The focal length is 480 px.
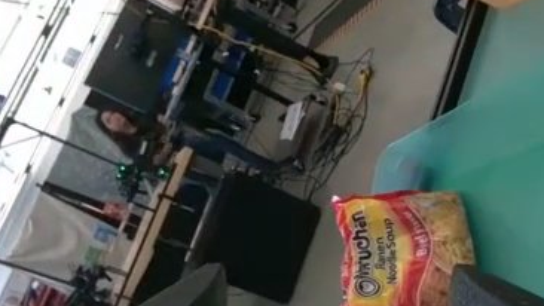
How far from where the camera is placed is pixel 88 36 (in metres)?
3.785

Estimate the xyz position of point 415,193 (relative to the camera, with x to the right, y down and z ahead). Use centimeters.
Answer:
(12.6, 3.6, 41.6)

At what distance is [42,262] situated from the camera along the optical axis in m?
3.445

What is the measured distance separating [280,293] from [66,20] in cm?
262.4

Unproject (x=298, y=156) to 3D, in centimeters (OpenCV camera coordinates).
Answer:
(19.6, 3.3, 359.4)

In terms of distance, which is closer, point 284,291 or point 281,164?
point 284,291

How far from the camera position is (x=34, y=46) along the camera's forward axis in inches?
143.84

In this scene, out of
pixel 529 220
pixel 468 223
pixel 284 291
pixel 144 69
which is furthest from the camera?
pixel 144 69

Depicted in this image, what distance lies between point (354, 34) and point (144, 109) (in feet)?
5.498

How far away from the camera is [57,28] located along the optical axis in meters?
3.722

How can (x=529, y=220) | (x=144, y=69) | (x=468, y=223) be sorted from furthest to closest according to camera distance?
1. (x=144, y=69)
2. (x=468, y=223)
3. (x=529, y=220)

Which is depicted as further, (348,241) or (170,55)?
(170,55)

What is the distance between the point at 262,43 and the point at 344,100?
775 mm

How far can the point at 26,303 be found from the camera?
3.413 meters

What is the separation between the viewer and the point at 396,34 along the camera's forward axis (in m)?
3.096

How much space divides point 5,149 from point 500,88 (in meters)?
3.796

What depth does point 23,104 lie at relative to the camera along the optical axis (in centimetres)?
358.4

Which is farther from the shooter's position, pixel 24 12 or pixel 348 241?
pixel 24 12

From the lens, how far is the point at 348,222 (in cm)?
40.6

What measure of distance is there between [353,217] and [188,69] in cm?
318.6

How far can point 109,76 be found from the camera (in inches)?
134.83

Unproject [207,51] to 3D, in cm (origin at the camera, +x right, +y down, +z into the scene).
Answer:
(-46.0, -72.4, 358.0)

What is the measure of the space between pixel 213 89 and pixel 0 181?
165.0 cm
